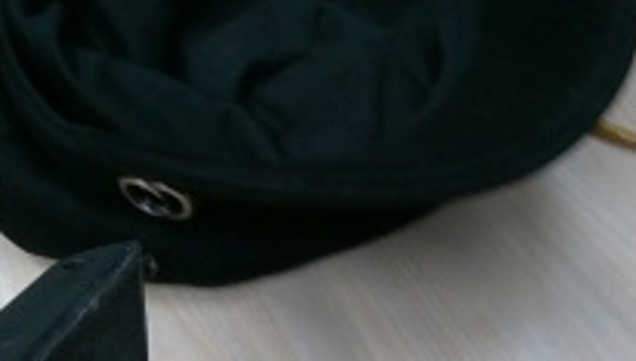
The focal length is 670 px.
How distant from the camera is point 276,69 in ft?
0.797

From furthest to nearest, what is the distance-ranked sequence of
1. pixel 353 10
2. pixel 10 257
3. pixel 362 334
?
pixel 353 10, pixel 10 257, pixel 362 334

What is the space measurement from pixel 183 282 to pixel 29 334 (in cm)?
15.0

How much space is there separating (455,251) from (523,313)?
3.0 centimetres

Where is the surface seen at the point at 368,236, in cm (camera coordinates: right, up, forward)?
(1.7, -1.9, 22.6)

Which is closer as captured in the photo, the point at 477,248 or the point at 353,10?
the point at 477,248

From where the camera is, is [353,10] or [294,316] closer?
[294,316]

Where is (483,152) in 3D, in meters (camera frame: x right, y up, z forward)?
(0.040, 0.007, 0.164)

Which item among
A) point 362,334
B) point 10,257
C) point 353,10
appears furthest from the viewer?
point 353,10

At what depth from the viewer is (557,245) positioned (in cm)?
22.0

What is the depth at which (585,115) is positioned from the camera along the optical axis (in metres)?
0.167

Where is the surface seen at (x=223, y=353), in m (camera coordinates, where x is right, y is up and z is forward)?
(-0.029, -0.054, 0.205)

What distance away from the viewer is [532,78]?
19.3cm

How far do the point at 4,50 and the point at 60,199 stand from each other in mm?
54

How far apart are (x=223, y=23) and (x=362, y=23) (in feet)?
0.174

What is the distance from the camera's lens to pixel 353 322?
8.21 inches

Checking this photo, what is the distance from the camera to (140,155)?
0.199m

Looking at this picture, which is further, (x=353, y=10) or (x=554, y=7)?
(x=353, y=10)

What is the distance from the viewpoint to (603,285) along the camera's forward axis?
21.0 cm

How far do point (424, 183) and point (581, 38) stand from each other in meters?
0.069

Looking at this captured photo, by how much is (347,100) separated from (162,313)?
94 mm

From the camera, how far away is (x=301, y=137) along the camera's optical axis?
22.9 cm

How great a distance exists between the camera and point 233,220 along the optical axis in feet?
0.697
